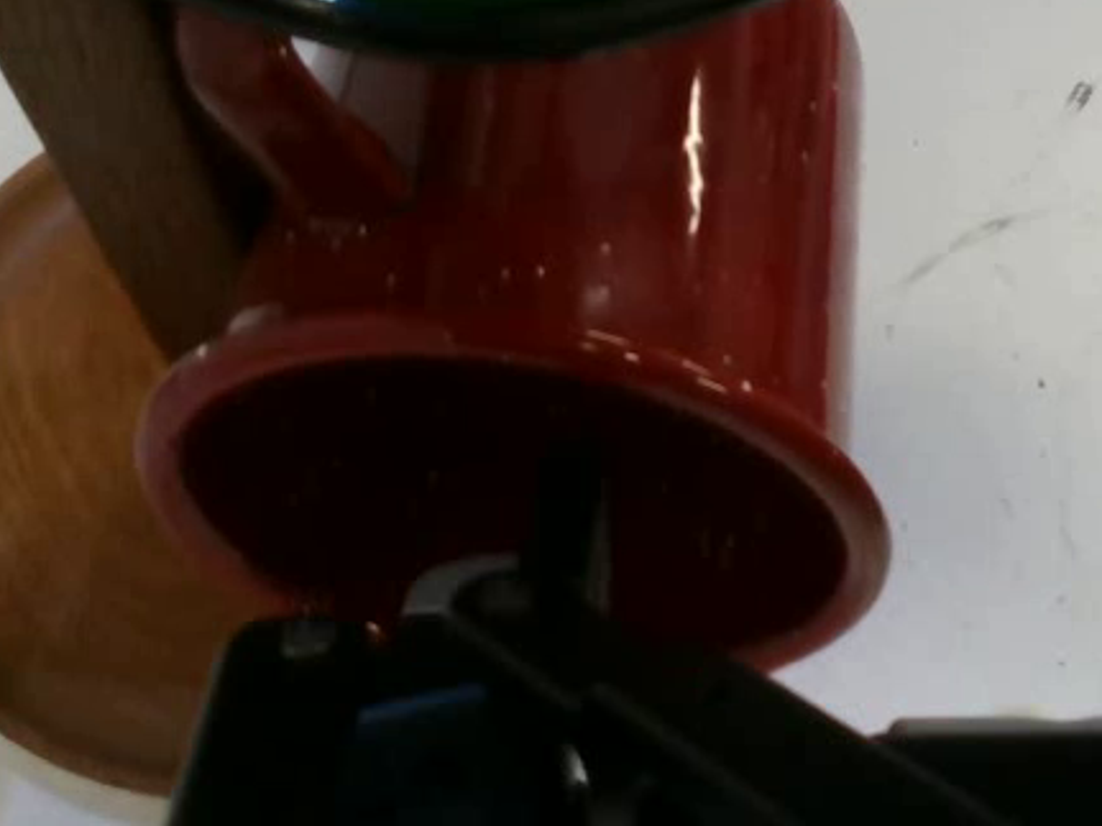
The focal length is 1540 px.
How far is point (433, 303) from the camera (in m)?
0.177
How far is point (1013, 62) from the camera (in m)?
0.357
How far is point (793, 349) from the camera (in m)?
0.192
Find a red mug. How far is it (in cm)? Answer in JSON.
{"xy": [517, 262], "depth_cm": 18.2}
